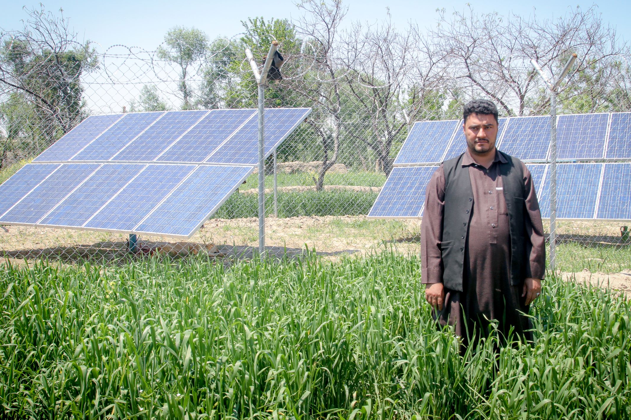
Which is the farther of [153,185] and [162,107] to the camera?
[162,107]

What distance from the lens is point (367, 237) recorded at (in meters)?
8.17

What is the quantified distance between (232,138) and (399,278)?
3383 mm

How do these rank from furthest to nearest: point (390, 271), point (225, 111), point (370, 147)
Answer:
point (370, 147)
point (225, 111)
point (390, 271)

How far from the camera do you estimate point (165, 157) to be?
6512mm

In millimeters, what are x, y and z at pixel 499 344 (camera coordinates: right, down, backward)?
(1008, 737, -2713)

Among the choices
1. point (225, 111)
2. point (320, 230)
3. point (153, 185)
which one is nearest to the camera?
point (153, 185)

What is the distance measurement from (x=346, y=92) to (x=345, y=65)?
77 cm

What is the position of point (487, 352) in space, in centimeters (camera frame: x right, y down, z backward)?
(94, 78, -273)

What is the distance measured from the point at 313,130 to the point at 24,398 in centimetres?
1044

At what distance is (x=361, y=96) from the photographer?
12666 mm

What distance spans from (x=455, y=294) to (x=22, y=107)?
35.0ft

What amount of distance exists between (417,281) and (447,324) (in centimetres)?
104

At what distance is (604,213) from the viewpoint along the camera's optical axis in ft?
21.5

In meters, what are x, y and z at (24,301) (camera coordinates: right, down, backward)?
(-1.80, 0.57, -3.12)

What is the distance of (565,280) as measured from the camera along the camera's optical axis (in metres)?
4.65

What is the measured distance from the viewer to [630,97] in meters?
11.7

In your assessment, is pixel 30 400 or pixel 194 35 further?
pixel 194 35

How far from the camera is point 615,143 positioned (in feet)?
24.1

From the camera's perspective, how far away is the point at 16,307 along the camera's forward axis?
11.6 feet

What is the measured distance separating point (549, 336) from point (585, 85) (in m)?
11.8

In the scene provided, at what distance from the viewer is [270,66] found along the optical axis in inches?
187

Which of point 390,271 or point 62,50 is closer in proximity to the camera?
point 390,271
